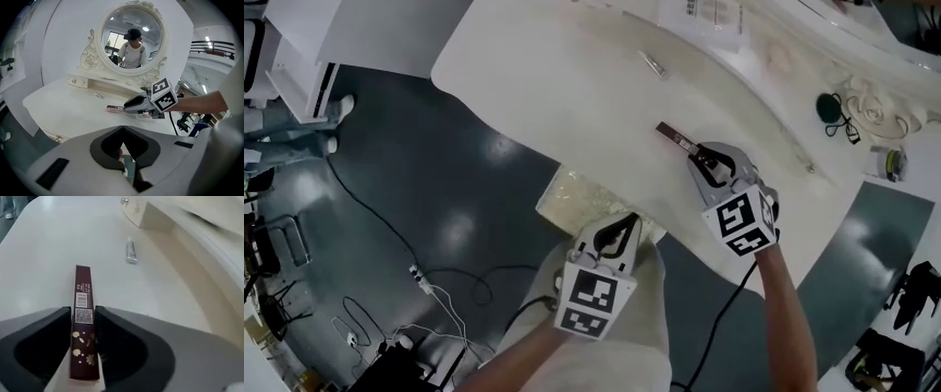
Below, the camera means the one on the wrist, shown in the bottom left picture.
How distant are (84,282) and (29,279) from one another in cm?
7.9

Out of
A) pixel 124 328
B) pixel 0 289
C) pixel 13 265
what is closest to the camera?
pixel 124 328

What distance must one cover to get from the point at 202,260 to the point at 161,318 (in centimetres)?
17.8

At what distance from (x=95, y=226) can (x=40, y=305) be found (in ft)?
0.701

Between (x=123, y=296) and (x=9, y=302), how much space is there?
0.455 feet

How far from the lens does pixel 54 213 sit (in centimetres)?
26.9

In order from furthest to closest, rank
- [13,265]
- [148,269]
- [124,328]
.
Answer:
[148,269] > [13,265] > [124,328]

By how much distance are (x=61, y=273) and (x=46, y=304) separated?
5.1 cm

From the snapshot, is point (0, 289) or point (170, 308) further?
point (170, 308)

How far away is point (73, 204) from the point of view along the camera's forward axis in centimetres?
32.6

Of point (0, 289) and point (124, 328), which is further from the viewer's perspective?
point (0, 289)

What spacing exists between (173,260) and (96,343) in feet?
0.710

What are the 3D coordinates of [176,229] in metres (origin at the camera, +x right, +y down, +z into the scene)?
(0.149, -0.154, 0.327)

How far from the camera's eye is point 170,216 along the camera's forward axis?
197 millimetres

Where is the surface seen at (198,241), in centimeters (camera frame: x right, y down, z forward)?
(10.3, -6.0, 16.4)

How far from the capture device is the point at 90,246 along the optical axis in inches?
8.90

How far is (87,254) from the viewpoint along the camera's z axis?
210 mm

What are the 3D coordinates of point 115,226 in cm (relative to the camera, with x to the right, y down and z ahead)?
(-1.1, -15.9, 29.8)

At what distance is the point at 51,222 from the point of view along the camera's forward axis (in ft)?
0.784

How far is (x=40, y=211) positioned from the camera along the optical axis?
0.258 m

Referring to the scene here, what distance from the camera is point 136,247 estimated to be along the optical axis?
26.2cm

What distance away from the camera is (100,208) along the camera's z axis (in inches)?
13.84

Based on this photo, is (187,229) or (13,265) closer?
(13,265)
